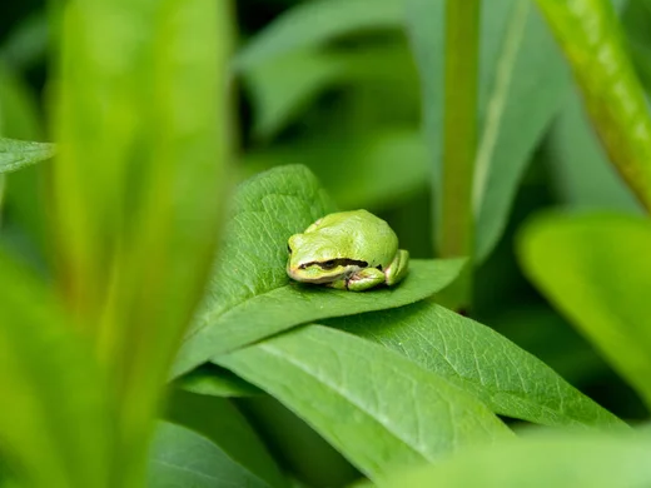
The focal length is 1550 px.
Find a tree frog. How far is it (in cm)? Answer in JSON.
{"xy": [347, 253], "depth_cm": 42.6}
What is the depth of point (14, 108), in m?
0.58
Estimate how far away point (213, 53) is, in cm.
23.5
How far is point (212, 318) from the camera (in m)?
0.29
